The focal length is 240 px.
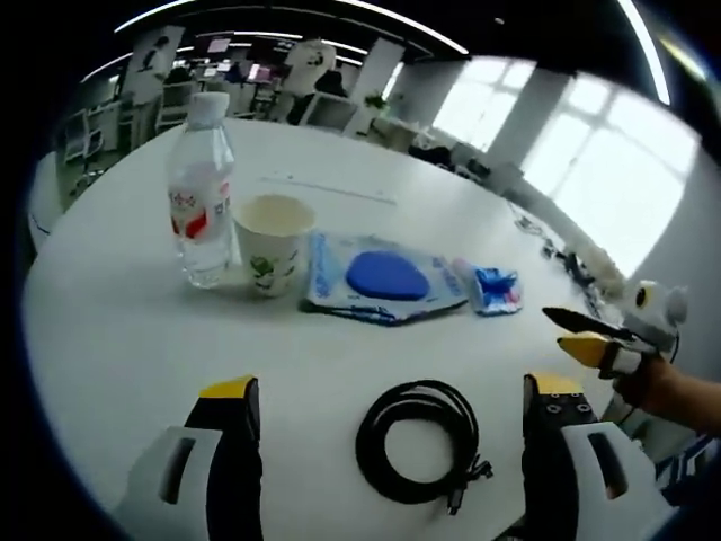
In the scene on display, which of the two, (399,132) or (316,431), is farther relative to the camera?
(399,132)

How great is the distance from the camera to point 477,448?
0.162m

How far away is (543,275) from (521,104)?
9.695 feet

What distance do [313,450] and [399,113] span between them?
558.6 cm

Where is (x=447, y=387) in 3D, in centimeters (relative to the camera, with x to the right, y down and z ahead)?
(6.0, 10.3, 20.3)

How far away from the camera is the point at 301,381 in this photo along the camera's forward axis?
0.570ft

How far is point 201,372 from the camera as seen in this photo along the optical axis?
0.137 m

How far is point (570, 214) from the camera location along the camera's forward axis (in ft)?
5.727

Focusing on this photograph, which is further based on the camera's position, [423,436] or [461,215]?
[461,215]

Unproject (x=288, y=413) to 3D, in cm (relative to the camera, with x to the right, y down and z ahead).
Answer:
(-7.2, 10.2, 15.0)

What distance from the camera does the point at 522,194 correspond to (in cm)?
224.0

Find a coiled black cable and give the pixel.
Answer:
(419, 444)

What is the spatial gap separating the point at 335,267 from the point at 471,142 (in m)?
3.574

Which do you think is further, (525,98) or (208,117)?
(525,98)

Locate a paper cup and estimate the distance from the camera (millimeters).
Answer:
[270,242], 170 millimeters

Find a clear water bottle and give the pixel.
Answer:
[202,192]

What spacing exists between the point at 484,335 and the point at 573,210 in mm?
2337

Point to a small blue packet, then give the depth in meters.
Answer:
(496, 287), 0.374 meters

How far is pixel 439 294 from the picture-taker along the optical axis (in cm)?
31.2

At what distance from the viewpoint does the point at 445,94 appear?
10.853ft

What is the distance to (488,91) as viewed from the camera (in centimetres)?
252.4
